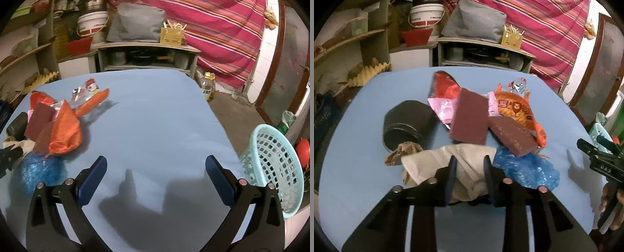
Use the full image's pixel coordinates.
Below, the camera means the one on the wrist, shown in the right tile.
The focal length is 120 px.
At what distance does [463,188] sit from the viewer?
108 mm

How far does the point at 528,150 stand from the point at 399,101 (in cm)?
26.5

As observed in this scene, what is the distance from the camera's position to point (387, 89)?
0.262 meters

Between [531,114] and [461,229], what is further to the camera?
[531,114]

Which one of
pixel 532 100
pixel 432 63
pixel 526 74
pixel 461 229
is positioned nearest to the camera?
pixel 461 229

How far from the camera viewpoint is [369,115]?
7.68 inches

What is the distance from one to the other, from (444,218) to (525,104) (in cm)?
20.5

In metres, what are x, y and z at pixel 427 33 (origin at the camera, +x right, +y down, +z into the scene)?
(-0.287, -0.645, 0.593)

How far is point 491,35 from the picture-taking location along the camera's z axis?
2.283ft

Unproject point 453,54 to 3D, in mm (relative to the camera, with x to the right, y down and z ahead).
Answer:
(-125, -582, 821)

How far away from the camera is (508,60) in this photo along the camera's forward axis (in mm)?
890

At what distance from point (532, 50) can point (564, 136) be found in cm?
127.6

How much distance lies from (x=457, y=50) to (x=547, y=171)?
969mm

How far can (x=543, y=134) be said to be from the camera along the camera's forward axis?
170 millimetres

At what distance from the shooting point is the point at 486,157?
115 millimetres

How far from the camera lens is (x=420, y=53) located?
627mm

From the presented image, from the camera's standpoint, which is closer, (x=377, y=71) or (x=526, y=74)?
(x=526, y=74)

